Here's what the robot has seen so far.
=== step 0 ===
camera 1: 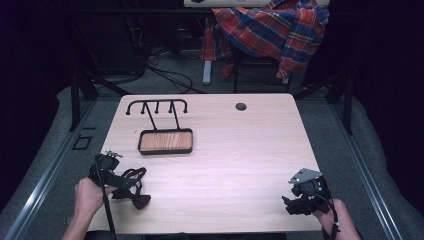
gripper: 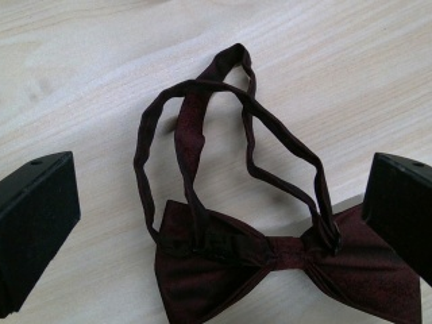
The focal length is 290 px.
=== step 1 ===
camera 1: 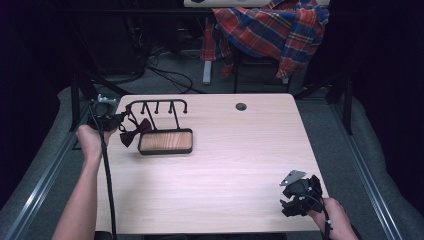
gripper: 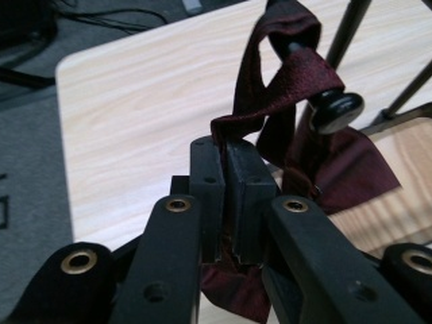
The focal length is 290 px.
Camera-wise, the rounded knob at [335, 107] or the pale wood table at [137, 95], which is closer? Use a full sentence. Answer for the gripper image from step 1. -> For the rounded knob at [335, 107] versus the pale wood table at [137, 95], closer to the camera is the rounded knob.
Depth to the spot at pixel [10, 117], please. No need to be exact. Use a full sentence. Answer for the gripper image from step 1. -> The distance between the lens and the spot at pixel [10, 117] is 109cm.
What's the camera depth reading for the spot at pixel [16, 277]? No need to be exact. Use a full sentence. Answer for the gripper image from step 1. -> From the look of it, the spot at pixel [16, 277] is 83cm from the camera.
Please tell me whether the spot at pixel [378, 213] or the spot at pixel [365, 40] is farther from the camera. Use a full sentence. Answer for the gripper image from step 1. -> Between the spot at pixel [378, 213] and the spot at pixel [365, 40], the greater distance from the camera belongs to the spot at pixel [365, 40].
